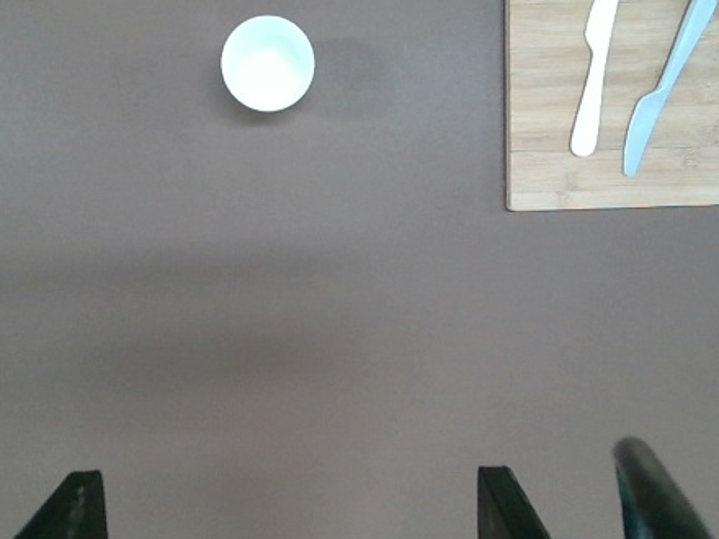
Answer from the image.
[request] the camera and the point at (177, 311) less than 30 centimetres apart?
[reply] no
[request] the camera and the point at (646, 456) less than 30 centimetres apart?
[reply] yes
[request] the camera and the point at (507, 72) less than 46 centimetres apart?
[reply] no
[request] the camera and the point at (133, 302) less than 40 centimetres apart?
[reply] no
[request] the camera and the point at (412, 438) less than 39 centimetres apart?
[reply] no
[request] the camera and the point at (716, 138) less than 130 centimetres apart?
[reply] yes
